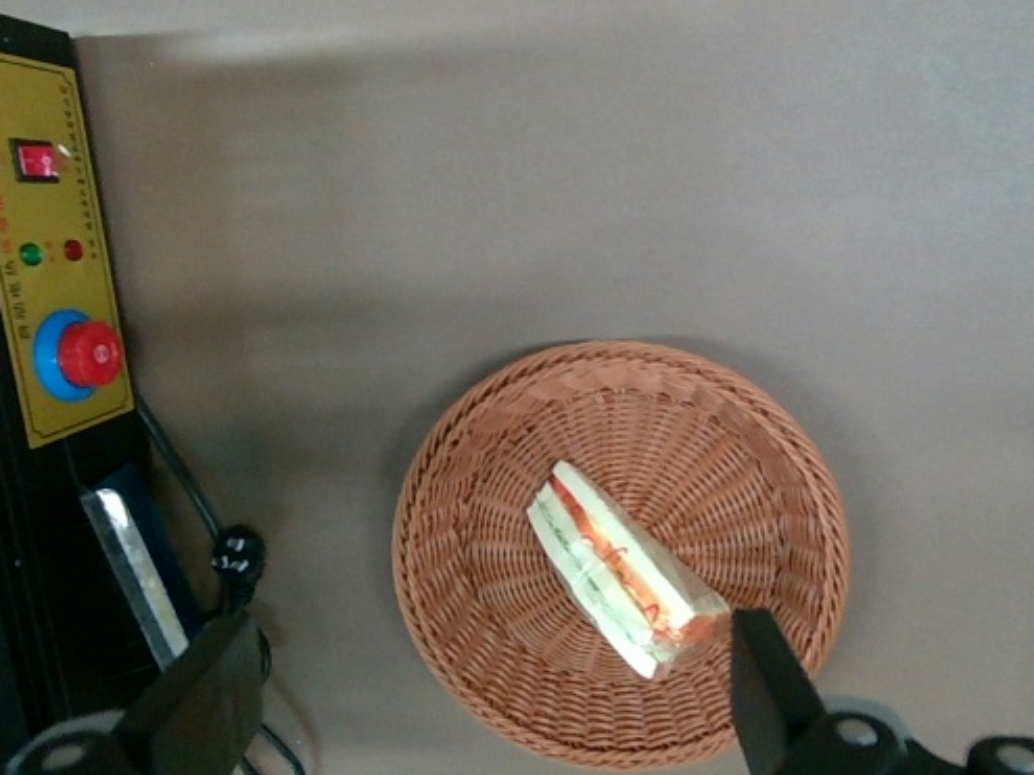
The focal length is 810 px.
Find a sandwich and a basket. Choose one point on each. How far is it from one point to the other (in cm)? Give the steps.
Sandwich: pixel (625, 571), depth ≈ 48.4 cm
Basket: pixel (468, 577), depth ≈ 57.2 cm
Offset in the image plane ≈ 11.1 cm
Depth offset = 57.2 - 48.4 = 8.8 cm
Total distance = sqrt(offset in the image plane^2 + depth offset^2) = sqrt(11.1^2 + 8.8^2) = 14.2 cm
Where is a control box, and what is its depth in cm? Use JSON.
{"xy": [51, 285], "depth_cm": 48.9}
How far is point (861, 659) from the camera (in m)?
0.57
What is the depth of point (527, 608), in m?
0.57
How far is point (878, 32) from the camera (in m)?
0.49
